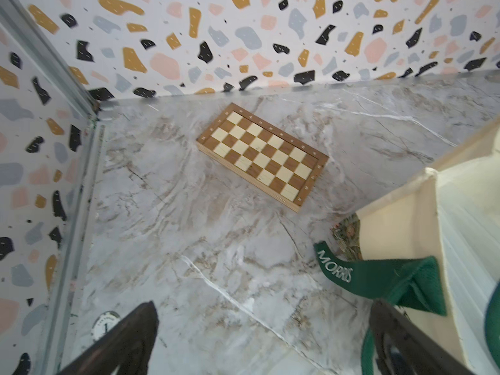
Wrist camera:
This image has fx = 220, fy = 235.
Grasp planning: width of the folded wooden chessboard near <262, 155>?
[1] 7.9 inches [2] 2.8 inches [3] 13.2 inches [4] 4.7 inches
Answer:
[4]
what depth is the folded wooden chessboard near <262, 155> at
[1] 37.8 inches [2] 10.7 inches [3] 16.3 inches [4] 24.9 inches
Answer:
[3]
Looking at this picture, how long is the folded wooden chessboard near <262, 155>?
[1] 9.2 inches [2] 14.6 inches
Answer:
[1]
